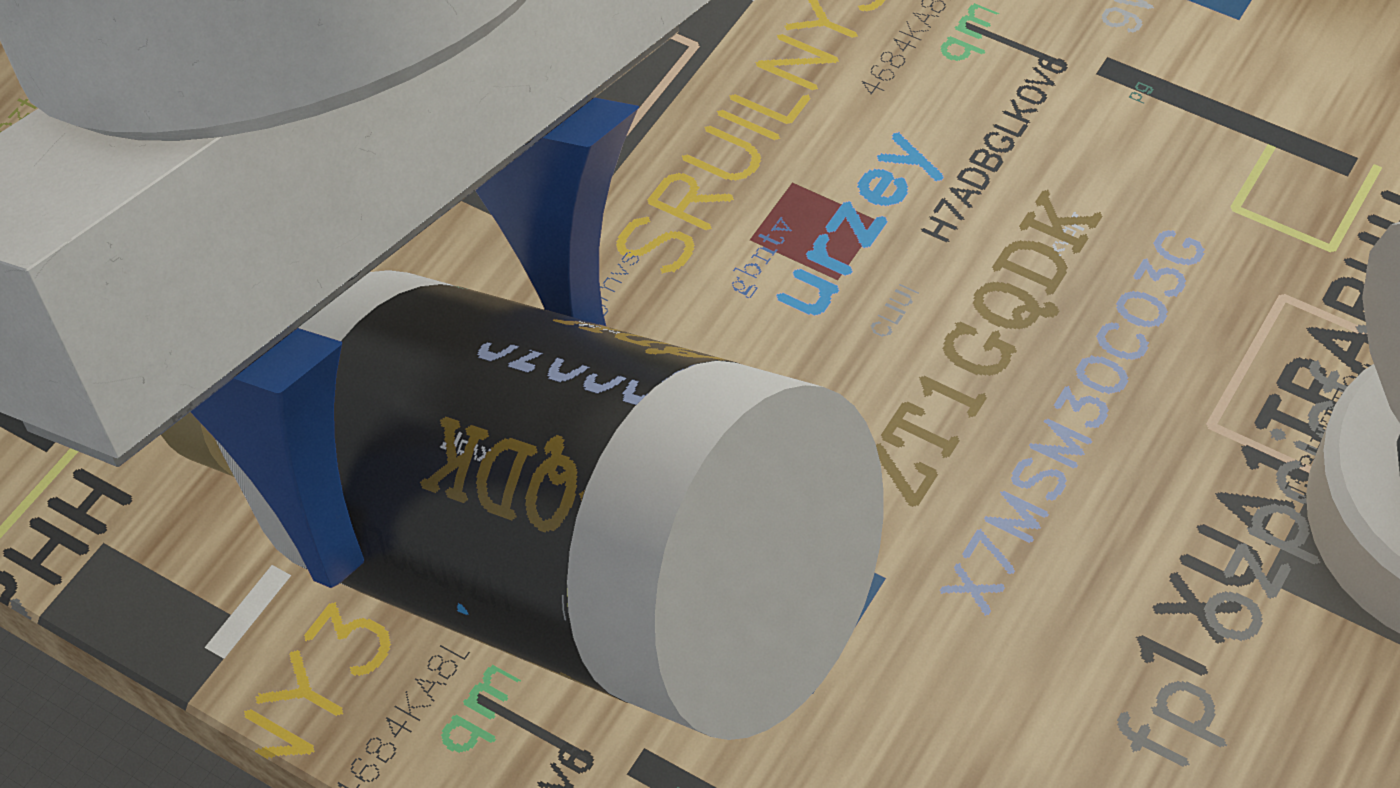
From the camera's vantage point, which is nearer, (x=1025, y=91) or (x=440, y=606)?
(x=440, y=606)

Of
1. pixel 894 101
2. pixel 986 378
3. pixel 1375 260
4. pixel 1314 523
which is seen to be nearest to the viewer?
pixel 1375 260

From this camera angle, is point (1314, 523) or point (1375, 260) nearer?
point (1375, 260)

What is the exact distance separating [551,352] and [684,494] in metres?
0.037

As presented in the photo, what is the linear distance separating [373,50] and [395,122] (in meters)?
0.027

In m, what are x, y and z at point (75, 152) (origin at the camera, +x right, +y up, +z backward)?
(-0.074, 0.029, -0.260)

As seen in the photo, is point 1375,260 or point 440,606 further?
point 1375,260

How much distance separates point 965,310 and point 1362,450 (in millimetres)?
148

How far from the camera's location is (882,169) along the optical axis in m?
0.810

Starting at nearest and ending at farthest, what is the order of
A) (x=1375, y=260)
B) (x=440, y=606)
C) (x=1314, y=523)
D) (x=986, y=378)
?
(x=440, y=606)
(x=1375, y=260)
(x=1314, y=523)
(x=986, y=378)

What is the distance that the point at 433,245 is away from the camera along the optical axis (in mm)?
795

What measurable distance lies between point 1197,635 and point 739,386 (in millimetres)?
450

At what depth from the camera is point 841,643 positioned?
1.002 ft

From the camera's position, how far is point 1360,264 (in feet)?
2.561

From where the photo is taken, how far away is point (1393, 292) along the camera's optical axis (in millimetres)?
631

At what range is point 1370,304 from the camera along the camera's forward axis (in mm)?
646

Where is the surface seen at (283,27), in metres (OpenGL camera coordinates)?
(-0.046, 0.041, -0.244)

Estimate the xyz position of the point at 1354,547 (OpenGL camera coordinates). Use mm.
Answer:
(205, -48, -684)

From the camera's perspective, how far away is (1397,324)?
634 mm

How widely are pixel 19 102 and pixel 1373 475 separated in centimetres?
51.6

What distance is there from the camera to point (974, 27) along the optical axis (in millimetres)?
850

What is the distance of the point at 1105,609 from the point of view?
0.704m

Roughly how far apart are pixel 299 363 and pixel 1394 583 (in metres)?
0.486
